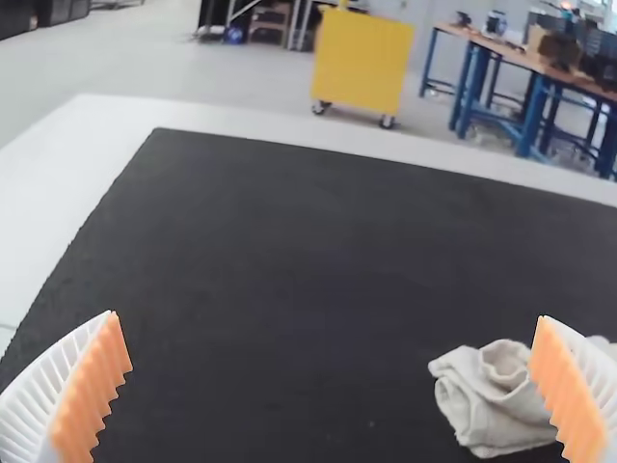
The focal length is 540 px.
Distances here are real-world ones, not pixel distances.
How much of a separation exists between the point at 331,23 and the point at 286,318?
3760 millimetres

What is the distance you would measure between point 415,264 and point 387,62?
11.770 feet

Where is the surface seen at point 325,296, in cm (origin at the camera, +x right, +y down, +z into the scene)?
(-0.7, 5.1, 49.3)

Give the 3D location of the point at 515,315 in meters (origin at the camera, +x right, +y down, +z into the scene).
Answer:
(0.191, 0.078, 0.523)

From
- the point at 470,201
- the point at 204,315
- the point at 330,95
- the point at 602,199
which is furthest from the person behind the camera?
the point at 330,95

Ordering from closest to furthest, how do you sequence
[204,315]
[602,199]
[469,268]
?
[204,315]
[469,268]
[602,199]

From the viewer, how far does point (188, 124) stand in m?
0.859

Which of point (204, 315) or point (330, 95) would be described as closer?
point (204, 315)

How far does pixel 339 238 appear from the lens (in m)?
0.598

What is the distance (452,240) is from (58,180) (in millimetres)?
510

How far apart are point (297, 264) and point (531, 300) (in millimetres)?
263

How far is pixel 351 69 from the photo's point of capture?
12.876 feet

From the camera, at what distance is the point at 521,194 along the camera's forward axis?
876 mm

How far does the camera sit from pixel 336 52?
387.4 cm

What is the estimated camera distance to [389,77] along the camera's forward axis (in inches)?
154.29

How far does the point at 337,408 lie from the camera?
0.368m

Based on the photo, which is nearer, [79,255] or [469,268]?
[79,255]

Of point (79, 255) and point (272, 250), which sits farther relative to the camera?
point (272, 250)

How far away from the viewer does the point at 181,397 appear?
0.344m

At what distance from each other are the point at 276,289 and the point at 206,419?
6.82 inches

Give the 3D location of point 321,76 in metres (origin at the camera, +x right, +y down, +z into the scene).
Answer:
(-0.085, -1.274, 3.965)

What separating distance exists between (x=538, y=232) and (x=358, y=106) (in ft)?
11.370

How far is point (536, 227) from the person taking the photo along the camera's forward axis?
761mm
